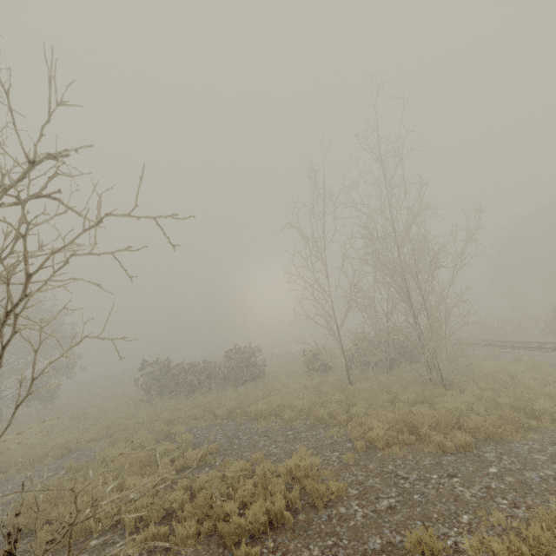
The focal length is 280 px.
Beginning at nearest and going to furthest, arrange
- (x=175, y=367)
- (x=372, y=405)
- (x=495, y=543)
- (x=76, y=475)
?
(x=495, y=543) → (x=76, y=475) → (x=372, y=405) → (x=175, y=367)

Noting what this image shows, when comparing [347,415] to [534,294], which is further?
[534,294]

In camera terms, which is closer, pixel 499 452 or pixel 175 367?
pixel 499 452

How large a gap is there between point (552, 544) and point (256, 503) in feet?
18.1

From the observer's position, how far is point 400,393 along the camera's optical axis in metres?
13.4

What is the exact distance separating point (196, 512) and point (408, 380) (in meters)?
12.7

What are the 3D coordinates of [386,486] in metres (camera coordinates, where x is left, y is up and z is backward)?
(-2.74, -5.29, -7.04)

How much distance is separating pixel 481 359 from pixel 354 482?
15.6m

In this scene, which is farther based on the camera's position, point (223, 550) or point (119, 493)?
point (119, 493)

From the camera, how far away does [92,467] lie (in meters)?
10.4

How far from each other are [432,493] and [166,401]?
62.8 feet

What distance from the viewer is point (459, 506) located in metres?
5.98

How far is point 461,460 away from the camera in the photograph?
25.3 ft

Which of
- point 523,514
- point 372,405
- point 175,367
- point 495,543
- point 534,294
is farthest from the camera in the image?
point 534,294

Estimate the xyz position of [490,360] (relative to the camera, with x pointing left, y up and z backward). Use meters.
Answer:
(-13.17, -5.09, -17.23)

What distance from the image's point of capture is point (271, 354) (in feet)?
114

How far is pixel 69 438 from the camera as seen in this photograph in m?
14.5

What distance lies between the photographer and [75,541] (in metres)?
6.85

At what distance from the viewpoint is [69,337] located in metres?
25.0

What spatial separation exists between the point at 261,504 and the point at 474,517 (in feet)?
14.7

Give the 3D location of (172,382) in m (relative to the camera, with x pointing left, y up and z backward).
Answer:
(8.44, -8.37, -22.22)

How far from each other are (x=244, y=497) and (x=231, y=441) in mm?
4836
